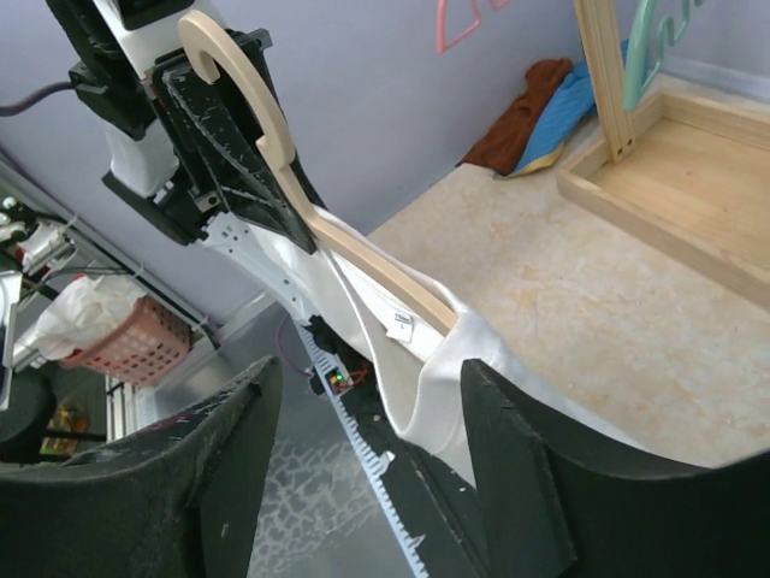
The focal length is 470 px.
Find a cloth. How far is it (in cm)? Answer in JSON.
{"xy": [498, 151], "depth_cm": 91.3}
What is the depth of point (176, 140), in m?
0.288
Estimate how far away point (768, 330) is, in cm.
55.8
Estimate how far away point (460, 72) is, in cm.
91.5
